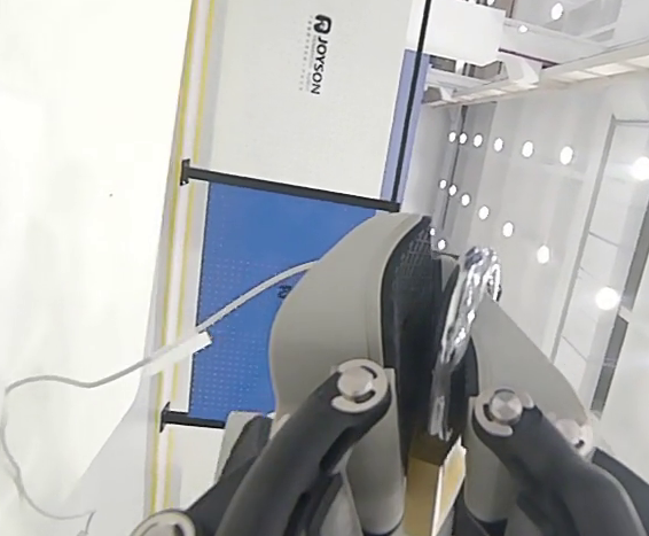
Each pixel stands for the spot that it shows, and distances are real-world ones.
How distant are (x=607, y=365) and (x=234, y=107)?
7.776m

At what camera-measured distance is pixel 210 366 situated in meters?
3.757

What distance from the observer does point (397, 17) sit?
2.945 meters

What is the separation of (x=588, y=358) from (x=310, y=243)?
7.352 meters

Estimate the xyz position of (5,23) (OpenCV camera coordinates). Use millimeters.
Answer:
(-161, -124, 308)

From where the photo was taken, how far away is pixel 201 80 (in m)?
3.187

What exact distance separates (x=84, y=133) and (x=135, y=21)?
11.2cm

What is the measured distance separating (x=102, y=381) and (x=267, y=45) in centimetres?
280.8

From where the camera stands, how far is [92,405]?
593 millimetres

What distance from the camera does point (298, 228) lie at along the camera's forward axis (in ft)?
11.022

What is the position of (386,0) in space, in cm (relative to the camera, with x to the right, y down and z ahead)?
(32.6, -143.3, 292.4)

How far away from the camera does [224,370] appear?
12.262 feet

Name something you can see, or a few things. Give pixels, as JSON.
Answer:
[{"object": "silver shackle", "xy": [471, 300]}]

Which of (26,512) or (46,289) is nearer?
(46,289)

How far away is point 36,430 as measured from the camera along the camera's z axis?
0.463 metres

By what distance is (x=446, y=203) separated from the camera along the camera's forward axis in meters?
11.420

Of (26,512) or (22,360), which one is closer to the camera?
(22,360)
